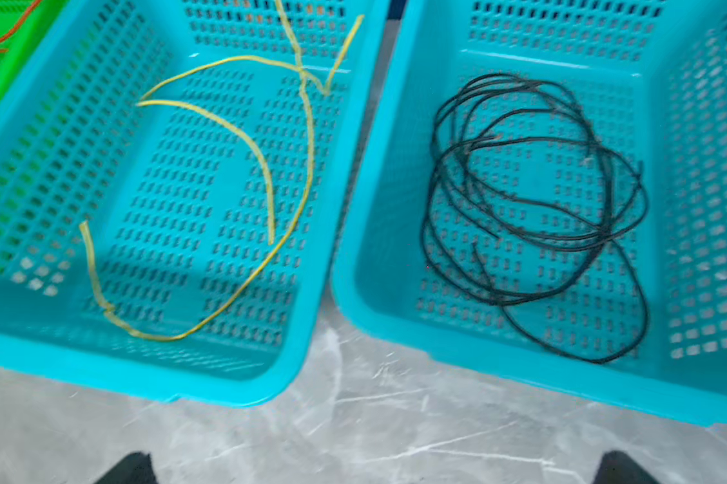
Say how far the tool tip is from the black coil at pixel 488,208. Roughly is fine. 30 cm
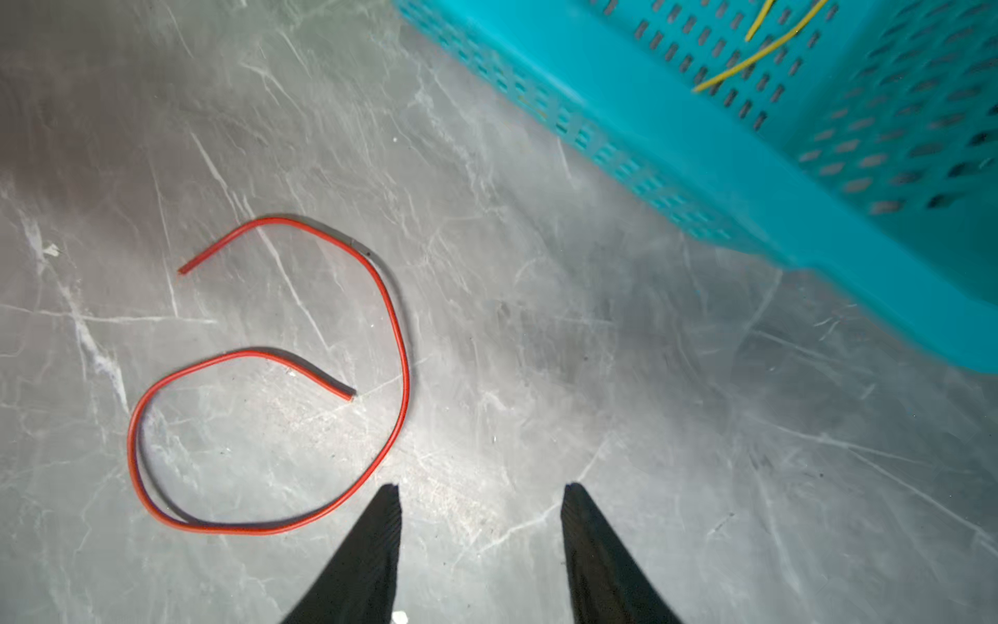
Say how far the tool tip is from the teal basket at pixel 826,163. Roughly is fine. 18 cm
